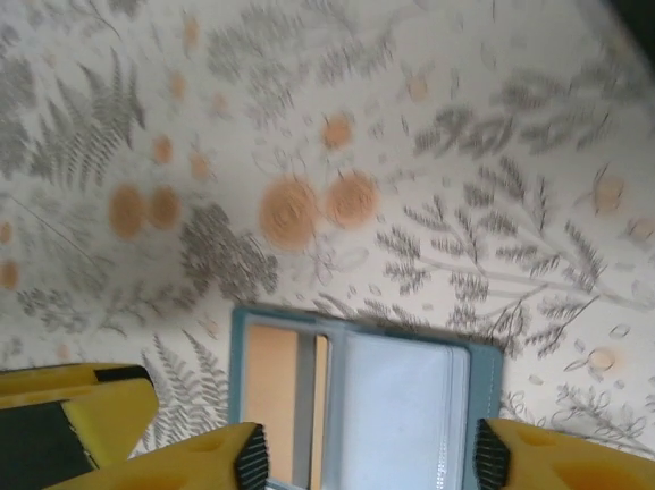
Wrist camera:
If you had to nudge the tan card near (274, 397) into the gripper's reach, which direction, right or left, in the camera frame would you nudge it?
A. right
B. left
A
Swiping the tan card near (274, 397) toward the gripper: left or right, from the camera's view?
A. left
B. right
B
